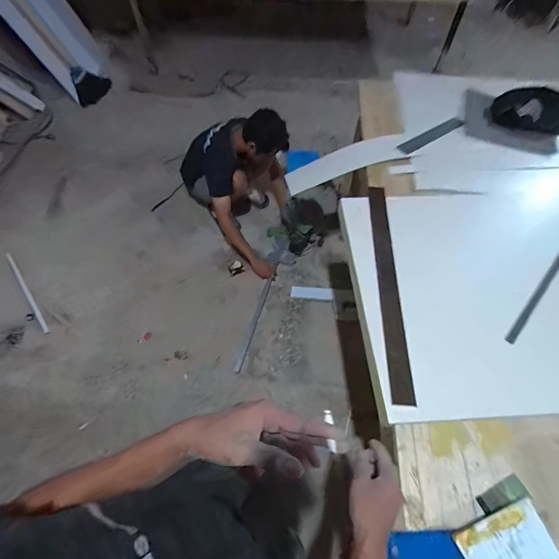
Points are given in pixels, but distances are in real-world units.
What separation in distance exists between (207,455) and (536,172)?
4.492 feet

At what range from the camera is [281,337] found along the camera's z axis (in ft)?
5.22

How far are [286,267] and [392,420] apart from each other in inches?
46.43

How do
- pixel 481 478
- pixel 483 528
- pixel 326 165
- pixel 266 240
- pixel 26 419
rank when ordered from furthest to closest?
pixel 266 240 → pixel 26 419 → pixel 326 165 → pixel 481 478 → pixel 483 528

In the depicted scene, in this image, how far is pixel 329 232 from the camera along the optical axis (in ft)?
5.94

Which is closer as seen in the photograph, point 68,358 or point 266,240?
point 68,358

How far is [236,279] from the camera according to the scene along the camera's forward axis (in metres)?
1.82

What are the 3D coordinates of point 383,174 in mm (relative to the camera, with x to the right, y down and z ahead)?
(346, -351, 1094)

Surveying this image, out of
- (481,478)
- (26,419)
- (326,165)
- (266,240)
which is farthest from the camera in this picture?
(266,240)

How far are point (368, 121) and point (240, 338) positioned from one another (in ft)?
3.65

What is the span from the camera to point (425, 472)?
0.67 m

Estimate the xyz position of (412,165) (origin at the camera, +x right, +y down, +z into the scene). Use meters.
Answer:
(0.457, -0.393, 1.128)

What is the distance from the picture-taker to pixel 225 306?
1729 millimetres

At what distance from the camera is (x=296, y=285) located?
173.9 centimetres

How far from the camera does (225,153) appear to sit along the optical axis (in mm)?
1614

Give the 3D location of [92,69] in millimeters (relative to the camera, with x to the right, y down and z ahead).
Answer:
(-1291, -1449, 2269)

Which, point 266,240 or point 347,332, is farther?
point 266,240

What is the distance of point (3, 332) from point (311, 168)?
1.60m

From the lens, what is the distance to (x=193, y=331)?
1586 millimetres

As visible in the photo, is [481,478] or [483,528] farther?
[481,478]

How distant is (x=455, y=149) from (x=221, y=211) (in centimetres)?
112.2

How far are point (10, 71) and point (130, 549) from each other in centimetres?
264.2

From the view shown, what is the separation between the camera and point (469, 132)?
1.20 meters
